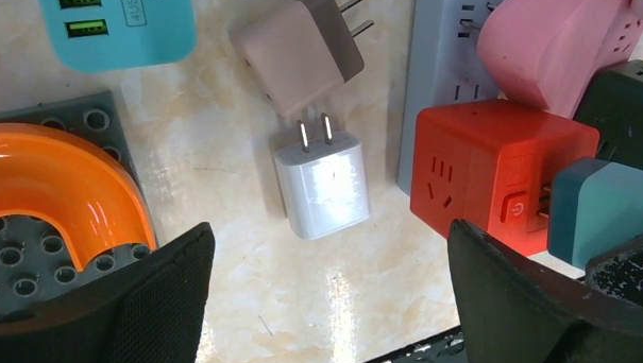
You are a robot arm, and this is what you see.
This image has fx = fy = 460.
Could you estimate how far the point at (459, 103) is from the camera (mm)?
226 millimetres
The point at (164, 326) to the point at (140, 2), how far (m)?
0.114 metres
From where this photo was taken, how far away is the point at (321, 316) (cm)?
28.8 centimetres
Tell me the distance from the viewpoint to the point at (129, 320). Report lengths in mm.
84 millimetres
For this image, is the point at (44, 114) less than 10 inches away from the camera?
yep
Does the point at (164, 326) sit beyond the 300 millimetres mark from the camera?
nope
